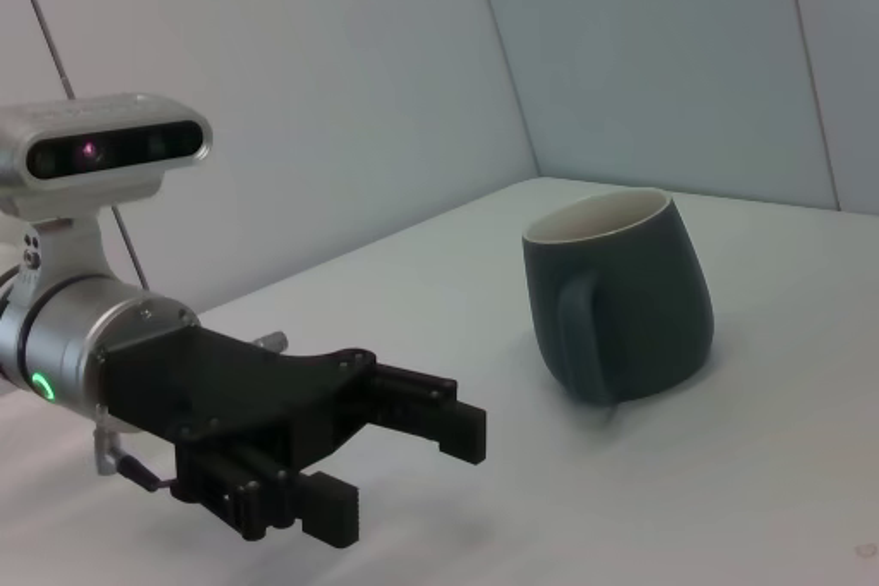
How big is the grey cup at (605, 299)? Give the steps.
True span ≈ 8.8 cm
Endpoints: (535, 317), (703, 275)
Span in pixels = √((703 − 535)² + (317 − 275)²) = 173 px
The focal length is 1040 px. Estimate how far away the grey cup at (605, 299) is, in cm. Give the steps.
Depth = focal length × true span ÷ span in pixels = 1040 × 8.8 ÷ 173 = 52.9 cm
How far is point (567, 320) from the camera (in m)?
0.493
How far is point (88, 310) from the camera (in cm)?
44.2
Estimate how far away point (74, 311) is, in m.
0.444
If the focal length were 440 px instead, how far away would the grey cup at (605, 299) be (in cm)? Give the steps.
Depth = focal length × true span ÷ span in pixels = 440 × 8.8 ÷ 173 = 22.4 cm
